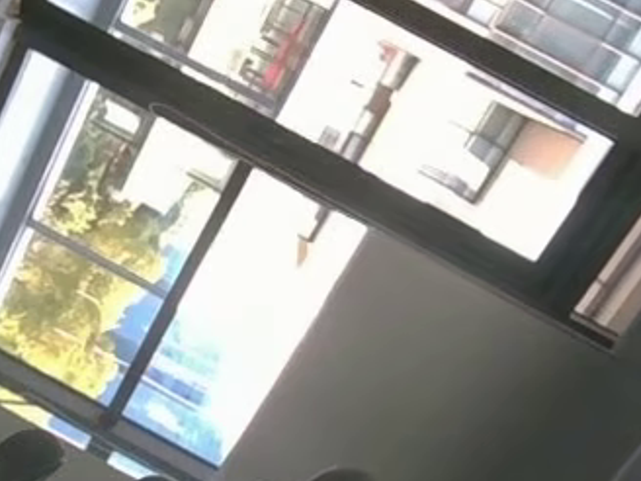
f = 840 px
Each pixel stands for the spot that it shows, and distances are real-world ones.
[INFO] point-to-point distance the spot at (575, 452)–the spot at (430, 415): 0.30 m
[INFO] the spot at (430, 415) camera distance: 1.89 m
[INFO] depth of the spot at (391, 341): 1.89 m
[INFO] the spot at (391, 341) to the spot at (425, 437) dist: 0.22 m
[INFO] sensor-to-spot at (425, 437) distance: 1.90 m
